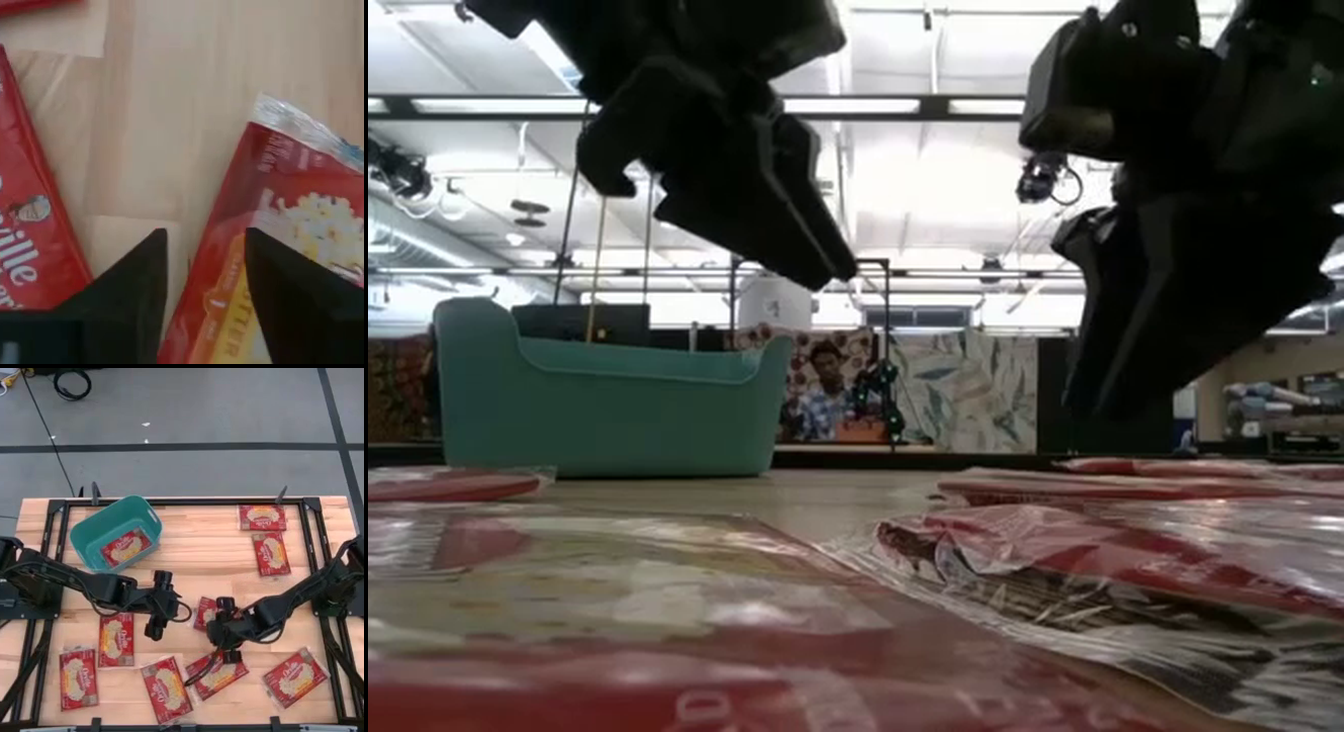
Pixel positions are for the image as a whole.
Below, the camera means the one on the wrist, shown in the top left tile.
how far to the cream label @ (333,253) from gripper tips in each direction
Measure in centimetres. A rough figure will do. Positive means right and down and forward. (6, 2, 3)
